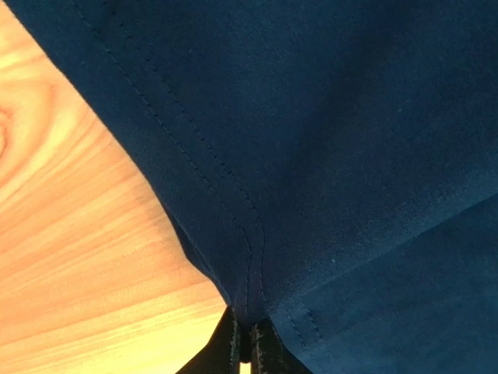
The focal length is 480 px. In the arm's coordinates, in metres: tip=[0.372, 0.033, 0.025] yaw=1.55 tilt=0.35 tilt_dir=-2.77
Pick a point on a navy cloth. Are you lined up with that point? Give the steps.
Navy cloth: pixel (421, 152)
Going straight down, the gripper lands at: (251, 301)
Offset right in the picture ≈ 0.045 m
Offset up in the picture ≈ 0.052 m
Picture right, in the arm's axes = (cos(yaw), sin(yaw)) = (cos(1.55), sin(1.55)) = (0.021, 1.000)
Picture up, in the arm's axes = (-sin(yaw), cos(yaw)) = (-1.000, 0.021)
Move = offset right × picture right + offset up × picture up = 0.045 × (0.021, 1.000) + 0.052 × (-1.000, 0.021) = (-0.051, 0.046) m
Goal = tip + move = (0.372, 0.033) + (-0.051, 0.046) = (0.321, 0.079) m
Distance to move = √((-0.051)² + 0.046²) = 0.069 m
Lined up (within 0.02 m)? 0.069 ≥ 0.02, so no
